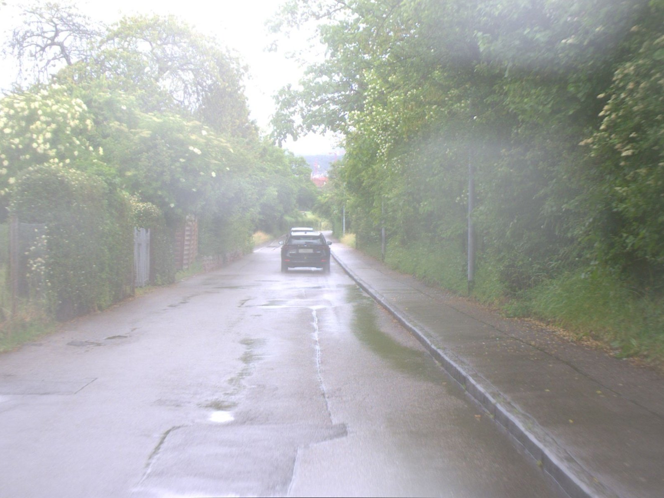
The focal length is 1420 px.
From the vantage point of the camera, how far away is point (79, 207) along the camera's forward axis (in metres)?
21.7

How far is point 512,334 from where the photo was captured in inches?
681

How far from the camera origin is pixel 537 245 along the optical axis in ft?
68.5

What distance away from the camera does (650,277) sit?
15267 millimetres

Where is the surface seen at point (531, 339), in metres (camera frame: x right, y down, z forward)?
(2.31, 1.04, 16.45)

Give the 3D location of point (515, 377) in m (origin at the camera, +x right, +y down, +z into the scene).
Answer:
(1.64, 1.14, 12.70)

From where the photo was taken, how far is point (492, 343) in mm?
16230

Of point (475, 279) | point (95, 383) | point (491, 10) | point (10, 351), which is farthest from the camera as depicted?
point (475, 279)

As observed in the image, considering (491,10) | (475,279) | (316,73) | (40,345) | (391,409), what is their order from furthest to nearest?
(316,73) → (475,279) → (40,345) → (491,10) → (391,409)

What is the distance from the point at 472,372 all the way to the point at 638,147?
2791mm

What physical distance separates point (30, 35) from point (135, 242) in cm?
2808

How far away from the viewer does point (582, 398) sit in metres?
11.1

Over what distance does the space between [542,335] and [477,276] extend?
11959mm

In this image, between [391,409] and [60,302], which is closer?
[391,409]

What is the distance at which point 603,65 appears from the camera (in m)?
13.0

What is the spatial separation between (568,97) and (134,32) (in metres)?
40.5

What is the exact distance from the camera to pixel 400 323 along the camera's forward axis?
2156cm

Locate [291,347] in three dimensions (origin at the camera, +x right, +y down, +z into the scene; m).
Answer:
(-0.49, 1.20, 17.33)

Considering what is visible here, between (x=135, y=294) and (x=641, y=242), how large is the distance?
15726 millimetres

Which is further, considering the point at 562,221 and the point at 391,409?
the point at 562,221

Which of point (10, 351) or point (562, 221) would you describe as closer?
point (10, 351)

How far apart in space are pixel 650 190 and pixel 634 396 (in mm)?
2534

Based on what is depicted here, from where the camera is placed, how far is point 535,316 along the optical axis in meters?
20.3
